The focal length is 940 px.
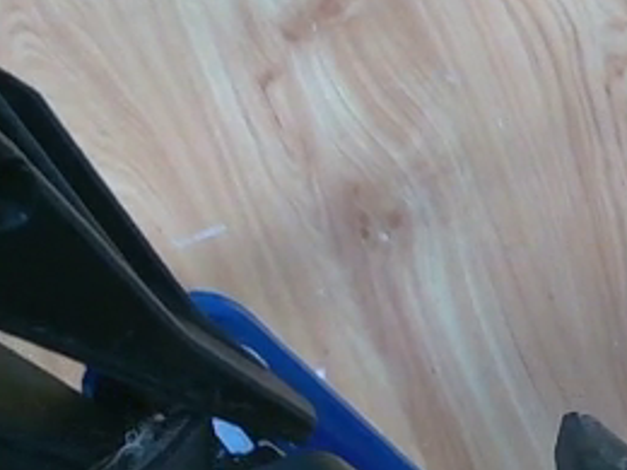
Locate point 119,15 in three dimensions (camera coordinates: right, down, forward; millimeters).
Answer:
(-76, -87, 395)

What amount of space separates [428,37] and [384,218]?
0.072 meters

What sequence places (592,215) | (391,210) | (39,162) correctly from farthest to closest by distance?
(391,210) → (592,215) → (39,162)

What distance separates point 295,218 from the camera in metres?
0.337

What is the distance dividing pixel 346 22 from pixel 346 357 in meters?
0.130

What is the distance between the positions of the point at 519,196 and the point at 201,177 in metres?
0.118

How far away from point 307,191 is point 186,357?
205mm

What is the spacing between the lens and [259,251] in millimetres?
336

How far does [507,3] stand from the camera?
343 millimetres

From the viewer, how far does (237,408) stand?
149mm

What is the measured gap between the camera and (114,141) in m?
0.373

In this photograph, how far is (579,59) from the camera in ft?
1.069

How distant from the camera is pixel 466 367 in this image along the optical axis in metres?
0.298

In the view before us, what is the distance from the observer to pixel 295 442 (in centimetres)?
16.4

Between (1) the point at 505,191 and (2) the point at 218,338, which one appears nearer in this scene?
(2) the point at 218,338

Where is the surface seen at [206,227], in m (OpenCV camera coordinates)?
(-0.038, -0.002, 0.346)

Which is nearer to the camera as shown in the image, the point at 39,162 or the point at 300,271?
the point at 39,162

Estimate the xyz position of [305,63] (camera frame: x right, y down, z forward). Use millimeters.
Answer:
(-2, -63, 360)

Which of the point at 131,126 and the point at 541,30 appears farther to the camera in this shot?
the point at 131,126

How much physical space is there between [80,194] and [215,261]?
0.176 metres

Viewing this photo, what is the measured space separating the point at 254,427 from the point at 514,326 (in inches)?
6.37

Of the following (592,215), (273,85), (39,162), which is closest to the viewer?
(39,162)

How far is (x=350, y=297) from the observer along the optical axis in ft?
1.047
